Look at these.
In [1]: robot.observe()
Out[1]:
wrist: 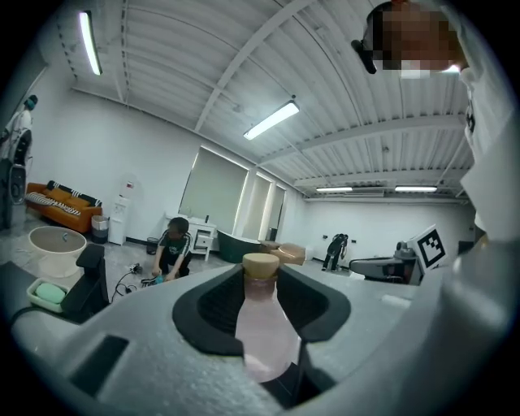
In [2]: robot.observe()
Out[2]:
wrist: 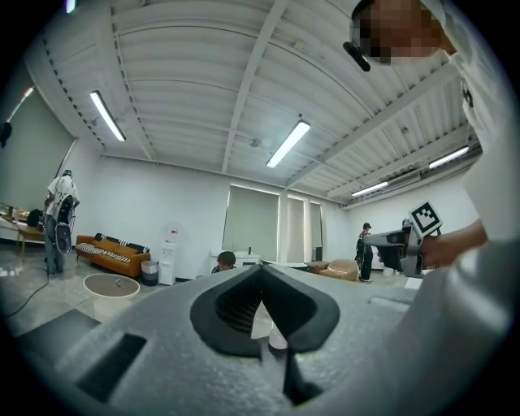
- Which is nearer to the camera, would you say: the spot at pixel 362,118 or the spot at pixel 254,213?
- The spot at pixel 362,118
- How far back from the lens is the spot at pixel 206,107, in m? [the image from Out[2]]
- 1.49 m
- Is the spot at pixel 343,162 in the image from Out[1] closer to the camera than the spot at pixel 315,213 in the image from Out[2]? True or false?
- True
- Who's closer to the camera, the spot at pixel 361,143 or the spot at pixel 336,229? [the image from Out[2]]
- The spot at pixel 361,143
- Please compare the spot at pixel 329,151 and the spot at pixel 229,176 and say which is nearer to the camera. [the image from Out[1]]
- The spot at pixel 329,151
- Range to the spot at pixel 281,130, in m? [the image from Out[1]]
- 2.22 m
